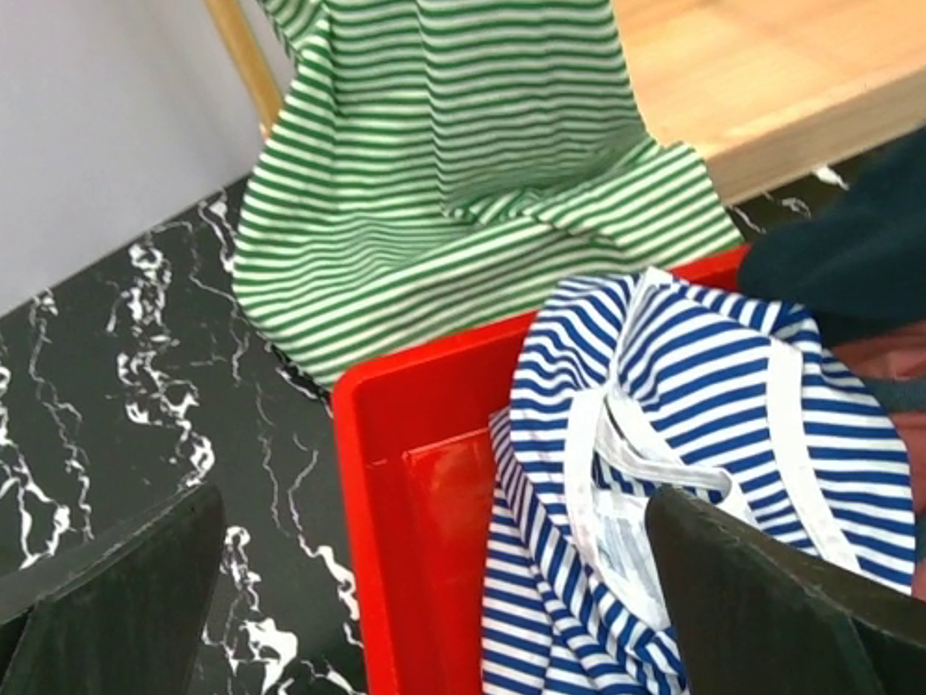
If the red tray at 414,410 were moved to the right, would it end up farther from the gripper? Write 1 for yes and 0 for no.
0

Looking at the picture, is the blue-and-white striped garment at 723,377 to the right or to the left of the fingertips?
right

